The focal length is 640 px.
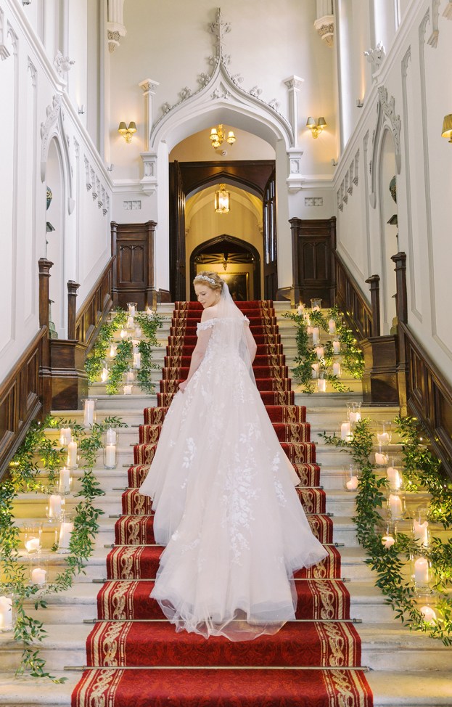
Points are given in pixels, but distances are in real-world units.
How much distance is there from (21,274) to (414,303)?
3.47 m

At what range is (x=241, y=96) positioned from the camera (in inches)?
423

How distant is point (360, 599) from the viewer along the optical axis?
11.4 ft

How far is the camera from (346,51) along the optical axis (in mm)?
9715

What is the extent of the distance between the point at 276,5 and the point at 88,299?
641cm

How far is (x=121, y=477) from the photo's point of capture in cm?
471

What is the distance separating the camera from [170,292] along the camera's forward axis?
11.1m

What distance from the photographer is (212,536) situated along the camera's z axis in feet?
10.3

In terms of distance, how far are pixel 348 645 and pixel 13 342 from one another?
3.48 metres

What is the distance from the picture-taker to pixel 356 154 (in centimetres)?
868

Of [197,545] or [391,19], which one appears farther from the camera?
[391,19]

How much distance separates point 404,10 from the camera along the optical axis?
5954 millimetres

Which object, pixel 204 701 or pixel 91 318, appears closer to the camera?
pixel 204 701

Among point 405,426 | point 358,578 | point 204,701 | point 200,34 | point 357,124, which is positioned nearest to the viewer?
point 204,701

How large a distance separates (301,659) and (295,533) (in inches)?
23.8

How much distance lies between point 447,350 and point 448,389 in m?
0.40

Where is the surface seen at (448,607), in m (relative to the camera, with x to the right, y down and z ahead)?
(1.18, 1.35, 3.40)

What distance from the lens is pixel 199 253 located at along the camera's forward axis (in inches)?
725

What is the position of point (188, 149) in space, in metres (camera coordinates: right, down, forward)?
(-0.86, -4.63, 14.48)

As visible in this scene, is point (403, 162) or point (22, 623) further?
point (403, 162)

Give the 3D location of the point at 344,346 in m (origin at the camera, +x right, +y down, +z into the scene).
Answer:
(1.41, -0.08, 7.57)

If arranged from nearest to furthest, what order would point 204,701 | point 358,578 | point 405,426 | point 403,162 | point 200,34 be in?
point 204,701 → point 358,578 → point 405,426 → point 403,162 → point 200,34

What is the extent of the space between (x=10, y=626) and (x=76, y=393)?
108 inches
